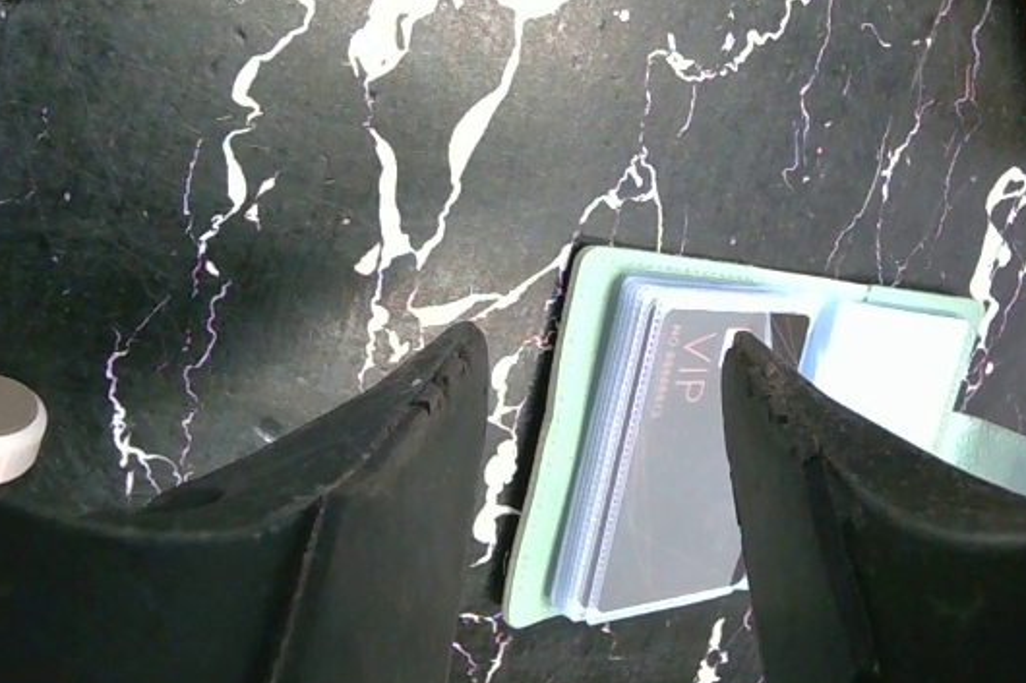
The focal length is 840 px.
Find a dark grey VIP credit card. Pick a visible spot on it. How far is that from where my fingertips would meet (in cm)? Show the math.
Where the fingertips would meet: at (600, 347), depth: about 14.9 cm
Dark grey VIP credit card: at (672, 558), depth: about 23.1 cm
Forward = object depth - fingertip depth = 23.1 - 14.9 = 8.2 cm
Right of the fingertips: about 1.9 cm
Down from the fingertips: about 6.8 cm
Distance = sqrt(forward^2 + right^2 + down^2) = sqrt(8.2^2 + 1.9^2 + 6.8^2) = 10.8 cm
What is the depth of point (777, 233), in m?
0.242
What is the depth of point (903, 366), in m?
0.269
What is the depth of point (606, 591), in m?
0.221
